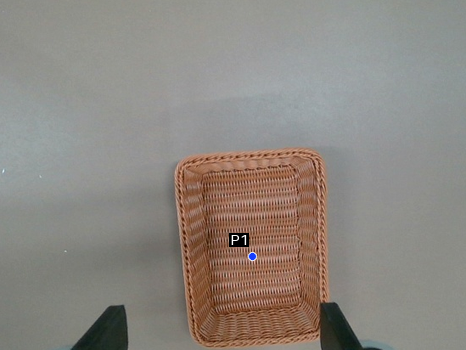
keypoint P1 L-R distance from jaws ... 0.027 meters to the right
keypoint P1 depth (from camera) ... 0.606 meters
